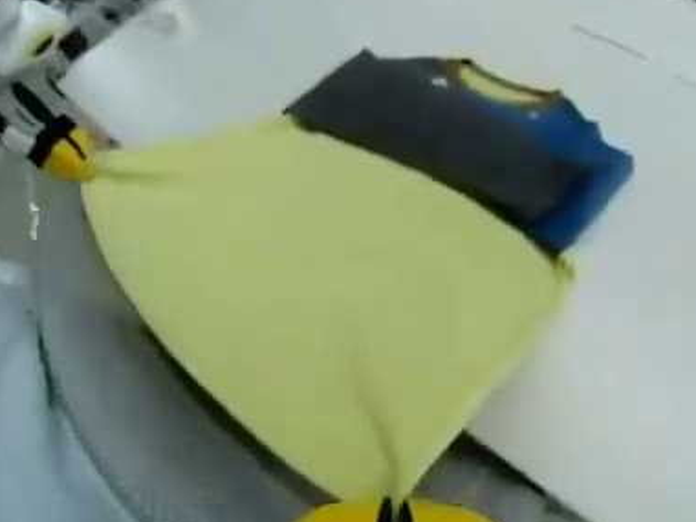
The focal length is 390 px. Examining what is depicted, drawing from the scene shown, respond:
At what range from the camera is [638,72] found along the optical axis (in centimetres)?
37.3

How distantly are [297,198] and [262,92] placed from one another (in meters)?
0.280

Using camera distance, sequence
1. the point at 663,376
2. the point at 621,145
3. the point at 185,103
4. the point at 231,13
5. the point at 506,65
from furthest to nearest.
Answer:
1. the point at 231,13
2. the point at 185,103
3. the point at 506,65
4. the point at 621,145
5. the point at 663,376

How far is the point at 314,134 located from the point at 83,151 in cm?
21.8

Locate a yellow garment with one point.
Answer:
[321,292]

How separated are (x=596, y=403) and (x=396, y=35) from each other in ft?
1.717

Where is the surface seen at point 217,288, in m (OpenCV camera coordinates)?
(-0.080, 0.015, 0.228)

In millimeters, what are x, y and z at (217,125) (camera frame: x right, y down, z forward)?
(-174, -183, 473)

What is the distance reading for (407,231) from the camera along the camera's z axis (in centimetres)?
26.0

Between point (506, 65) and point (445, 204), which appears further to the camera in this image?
point (506, 65)

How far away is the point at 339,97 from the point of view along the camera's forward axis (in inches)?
15.04

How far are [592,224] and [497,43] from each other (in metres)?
0.319

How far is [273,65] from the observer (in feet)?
1.729

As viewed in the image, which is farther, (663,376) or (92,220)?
(92,220)

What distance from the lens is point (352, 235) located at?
0.853 feet

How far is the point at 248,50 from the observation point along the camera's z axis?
59.0 cm

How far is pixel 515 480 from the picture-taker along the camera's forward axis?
0.661 feet

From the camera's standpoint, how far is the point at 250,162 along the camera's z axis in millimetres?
328
